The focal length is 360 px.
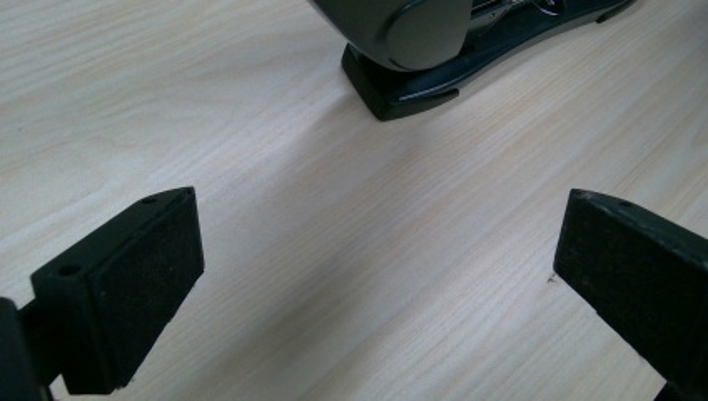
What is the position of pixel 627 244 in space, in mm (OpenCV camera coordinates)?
(55, 9, 72)

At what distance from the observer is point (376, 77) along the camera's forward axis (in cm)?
18.4

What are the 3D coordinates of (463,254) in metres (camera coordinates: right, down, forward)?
(0.053, 0.026, 0.177)

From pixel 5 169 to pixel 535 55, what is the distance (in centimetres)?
28.5

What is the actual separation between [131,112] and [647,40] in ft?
1.07

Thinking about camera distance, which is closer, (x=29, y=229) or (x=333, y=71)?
(x=29, y=229)

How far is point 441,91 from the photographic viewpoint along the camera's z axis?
19.2cm

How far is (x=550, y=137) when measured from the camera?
208 millimetres

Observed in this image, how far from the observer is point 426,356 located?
0.16 meters

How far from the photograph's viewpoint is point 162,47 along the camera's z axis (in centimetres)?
18.7

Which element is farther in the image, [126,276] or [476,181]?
[476,181]

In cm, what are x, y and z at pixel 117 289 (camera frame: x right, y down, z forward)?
(-4.2, 1.6, 6.4)

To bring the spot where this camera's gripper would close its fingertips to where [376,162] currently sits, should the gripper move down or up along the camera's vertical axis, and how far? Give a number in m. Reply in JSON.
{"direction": "up", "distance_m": 0.021}

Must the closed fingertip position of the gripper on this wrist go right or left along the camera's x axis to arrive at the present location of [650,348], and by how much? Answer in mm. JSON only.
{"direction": "right", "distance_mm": 46}

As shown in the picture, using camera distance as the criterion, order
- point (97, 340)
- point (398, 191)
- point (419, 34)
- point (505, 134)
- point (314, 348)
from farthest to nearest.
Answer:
1. point (505, 134)
2. point (398, 191)
3. point (314, 348)
4. point (419, 34)
5. point (97, 340)

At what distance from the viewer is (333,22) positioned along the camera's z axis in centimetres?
10.9

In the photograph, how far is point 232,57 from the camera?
0.19m

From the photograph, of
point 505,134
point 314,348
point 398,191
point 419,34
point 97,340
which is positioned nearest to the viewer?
point 97,340

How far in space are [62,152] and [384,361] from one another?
0.17m

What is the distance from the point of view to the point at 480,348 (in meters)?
0.16

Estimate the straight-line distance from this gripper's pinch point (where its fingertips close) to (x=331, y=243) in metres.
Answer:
0.06

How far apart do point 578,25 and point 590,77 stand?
0.127 feet

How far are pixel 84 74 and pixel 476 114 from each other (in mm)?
204

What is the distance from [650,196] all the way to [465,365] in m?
0.15

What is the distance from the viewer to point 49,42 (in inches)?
7.04

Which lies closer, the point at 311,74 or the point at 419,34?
the point at 419,34

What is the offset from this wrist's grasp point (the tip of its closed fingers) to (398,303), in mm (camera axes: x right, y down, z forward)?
(10, 44, 53)
